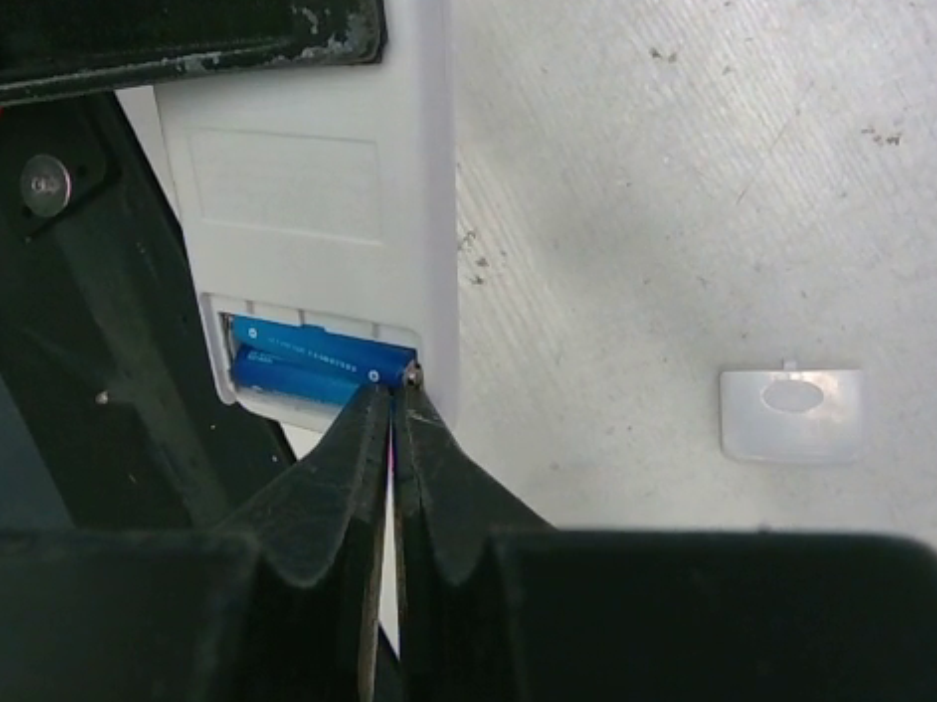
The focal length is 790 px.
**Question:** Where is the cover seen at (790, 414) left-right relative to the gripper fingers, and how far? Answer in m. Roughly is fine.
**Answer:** Right: 0.14 meters

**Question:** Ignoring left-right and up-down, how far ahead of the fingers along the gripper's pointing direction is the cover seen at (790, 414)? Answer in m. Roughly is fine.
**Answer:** ~0.07 meters

